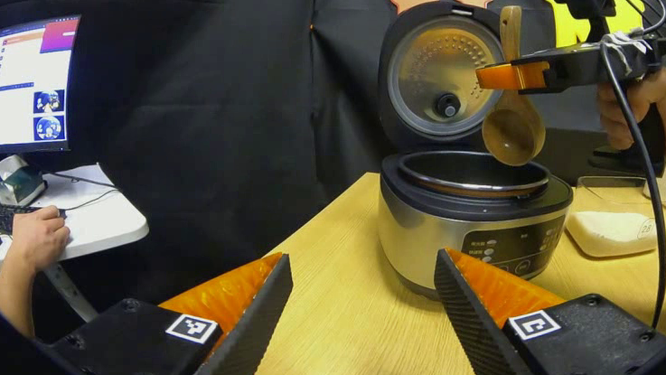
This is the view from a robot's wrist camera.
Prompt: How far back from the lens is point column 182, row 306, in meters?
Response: Roughly 0.093 m from the viewpoint.

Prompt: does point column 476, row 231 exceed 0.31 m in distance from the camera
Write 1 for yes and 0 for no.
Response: 0

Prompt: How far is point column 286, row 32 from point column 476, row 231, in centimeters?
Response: That's roughly 80.4 cm.

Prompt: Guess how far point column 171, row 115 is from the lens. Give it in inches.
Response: I'd say 25.3 in.

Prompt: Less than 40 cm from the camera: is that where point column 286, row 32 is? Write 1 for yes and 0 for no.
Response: 0

